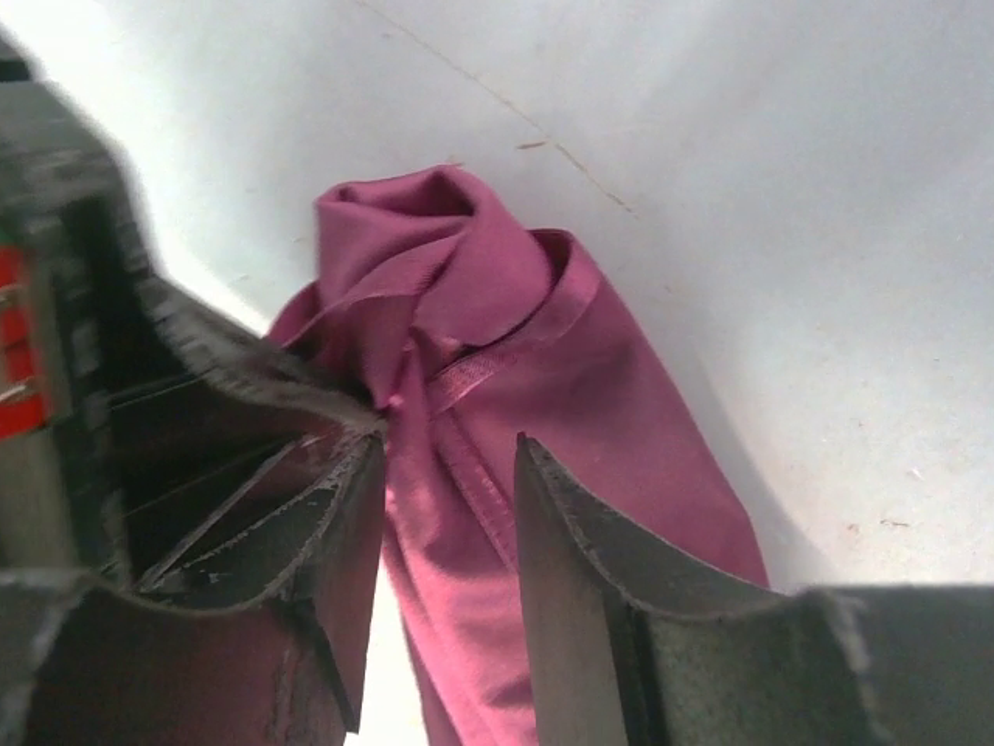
gripper tip distance to the cloth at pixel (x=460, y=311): 0.031 metres.
